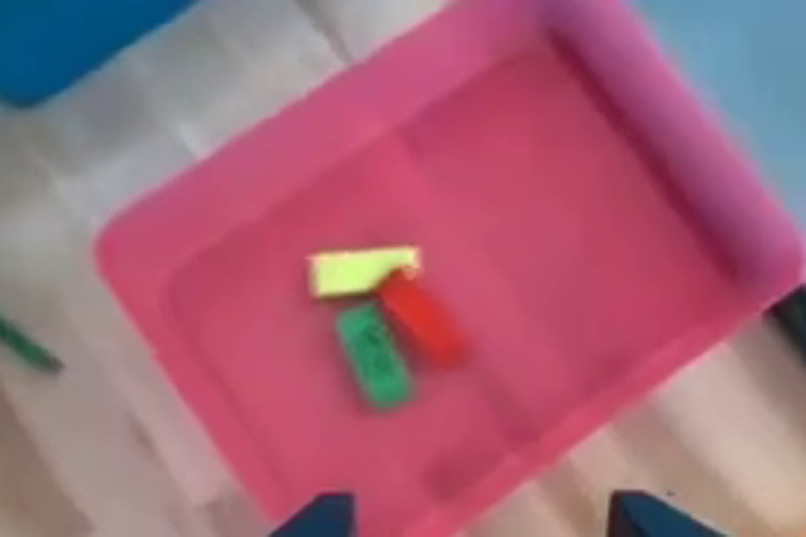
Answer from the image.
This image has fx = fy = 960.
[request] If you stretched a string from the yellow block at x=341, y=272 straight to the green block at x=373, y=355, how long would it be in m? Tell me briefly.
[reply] It's about 0.042 m.
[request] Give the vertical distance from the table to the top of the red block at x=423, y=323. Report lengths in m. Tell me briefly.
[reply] Its top is 0.016 m up.
